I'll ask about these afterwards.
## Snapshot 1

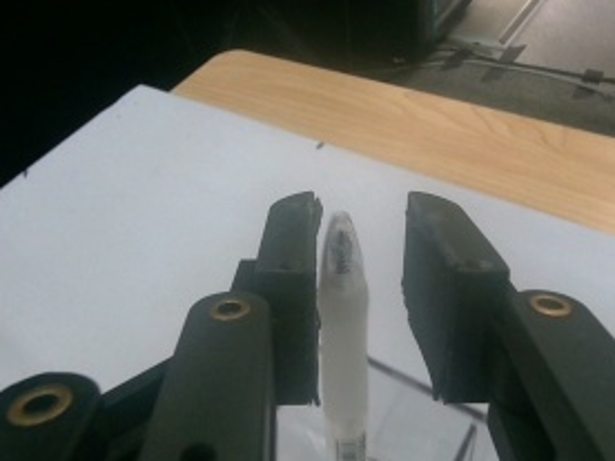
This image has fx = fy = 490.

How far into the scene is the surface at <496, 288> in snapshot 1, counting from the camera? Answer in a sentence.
The surface at <496, 288> in snapshot 1 has a depth from the camera of 76 millimeters.
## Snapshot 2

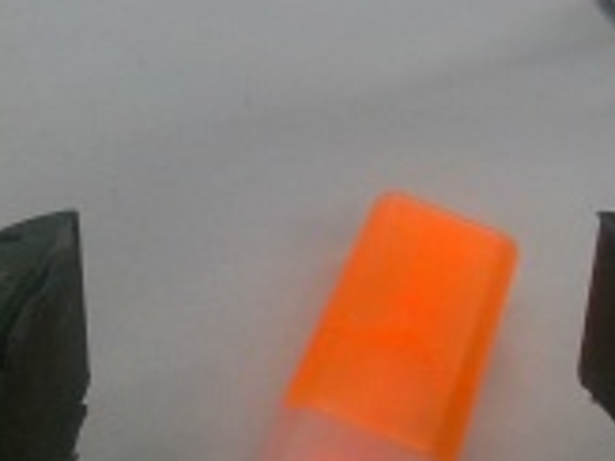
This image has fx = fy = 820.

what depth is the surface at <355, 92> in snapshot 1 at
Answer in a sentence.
The surface at <355, 92> in snapshot 1 has a depth from the camera of 405 millimeters.
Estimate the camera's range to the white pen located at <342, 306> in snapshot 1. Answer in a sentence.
Looking through the camera, the white pen located at <342, 306> in snapshot 1 is about 96 millimeters away.
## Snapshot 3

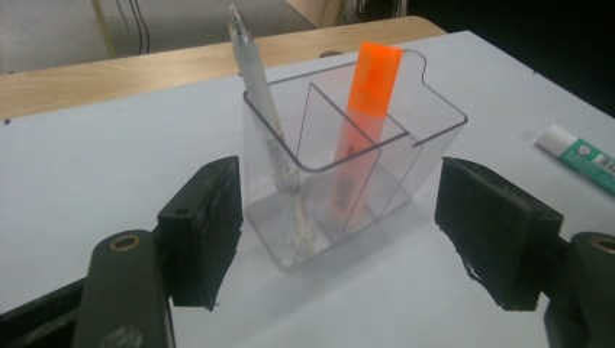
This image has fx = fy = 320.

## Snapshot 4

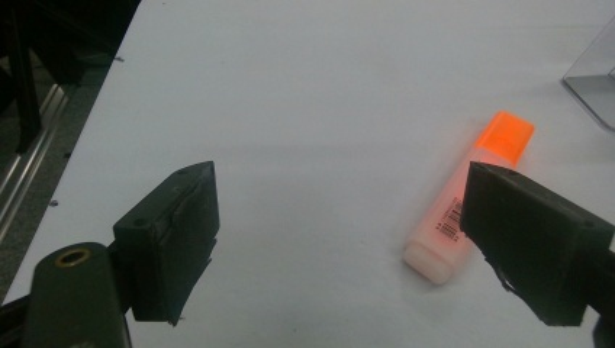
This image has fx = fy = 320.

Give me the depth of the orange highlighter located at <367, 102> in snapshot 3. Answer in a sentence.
The distance between the lens and the orange highlighter located at <367, 102> in snapshot 3 is 185 millimeters.
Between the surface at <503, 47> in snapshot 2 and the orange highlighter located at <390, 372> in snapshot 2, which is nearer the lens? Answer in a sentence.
Comparing how far the orange highlighter located at <390, 372> in snapshot 2 and the surface at <503, 47> in snapshot 2 are from the camera, the nearer is the orange highlighter located at <390, 372> in snapshot 2.
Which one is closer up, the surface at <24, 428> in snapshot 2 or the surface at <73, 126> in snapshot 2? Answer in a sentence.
Of the surface at <24, 428> in snapshot 2 and the surface at <73, 126> in snapshot 2, the shallower in depth is the surface at <24, 428> in snapshot 2.
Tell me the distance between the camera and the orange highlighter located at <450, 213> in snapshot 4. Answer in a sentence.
The orange highlighter located at <450, 213> in snapshot 4 sits 150 millimeters from the camera.
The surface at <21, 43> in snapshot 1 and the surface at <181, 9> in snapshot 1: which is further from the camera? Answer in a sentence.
Comparing the surface at <181, 9> in snapshot 1 and the surface at <21, 43> in snapshot 1, the more distant object is the surface at <181, 9> in snapshot 1.
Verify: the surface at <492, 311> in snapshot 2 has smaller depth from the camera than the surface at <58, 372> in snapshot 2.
No.
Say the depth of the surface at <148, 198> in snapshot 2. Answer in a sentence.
Along the camera's viewing axis, the surface at <148, 198> in snapshot 2 is 141 millimeters out.
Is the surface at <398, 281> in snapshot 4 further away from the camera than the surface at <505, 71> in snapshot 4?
No.
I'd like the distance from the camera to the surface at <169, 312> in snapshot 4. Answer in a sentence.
Seen from the camera, the surface at <169, 312> in snapshot 4 lies at a depth of 70 millimeters.
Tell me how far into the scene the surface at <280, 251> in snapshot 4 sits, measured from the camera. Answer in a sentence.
The surface at <280, 251> in snapshot 4 is at a depth of 152 millimeters.
